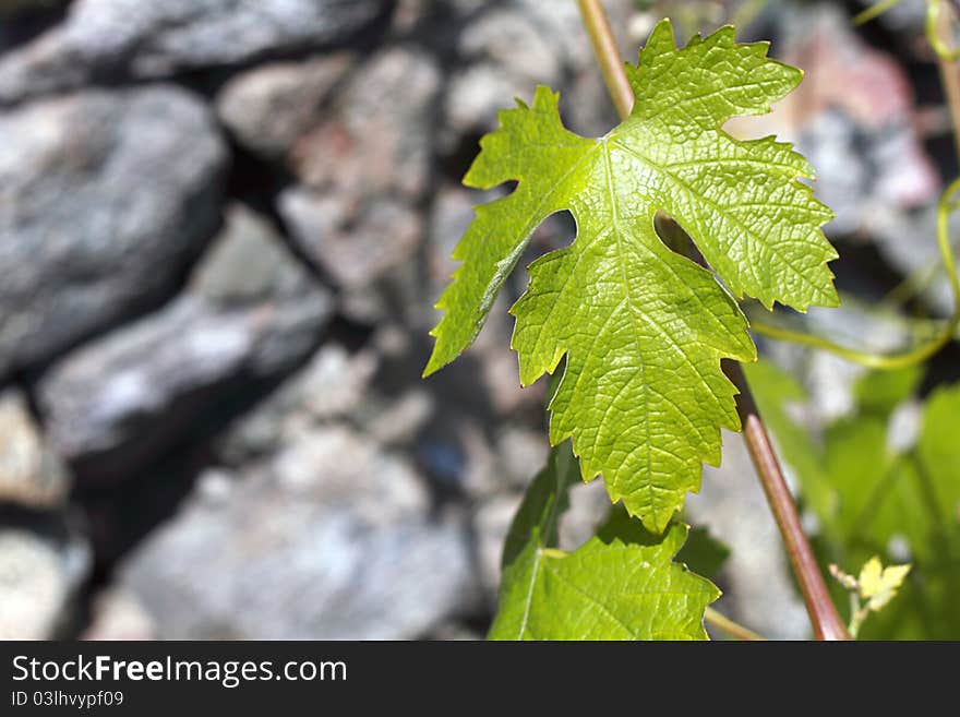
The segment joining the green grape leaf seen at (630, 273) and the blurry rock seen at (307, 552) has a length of 54 centimetres.
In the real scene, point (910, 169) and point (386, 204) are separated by 32 centimetres, point to point.
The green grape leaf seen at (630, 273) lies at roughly 35 centimetres from the camera.
